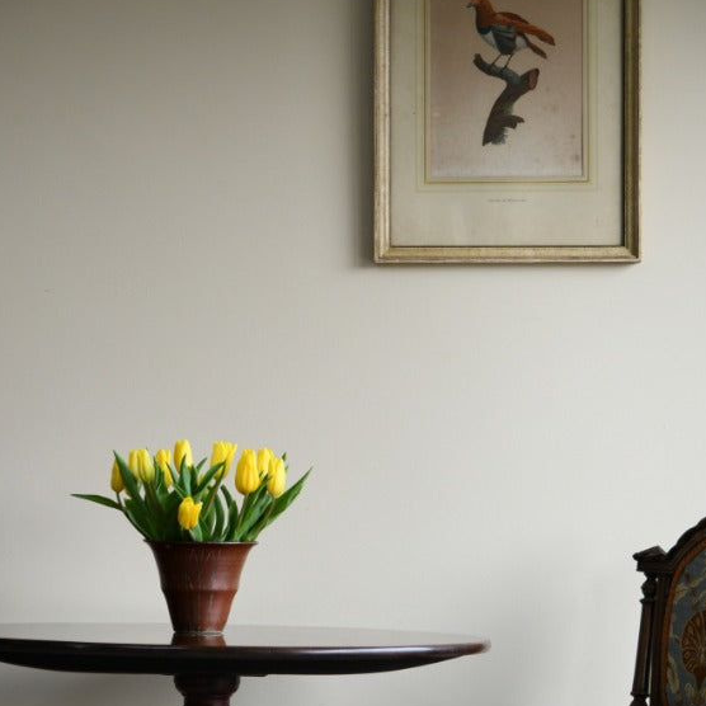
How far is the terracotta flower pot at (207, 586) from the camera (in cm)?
233.8
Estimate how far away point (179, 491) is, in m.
2.350
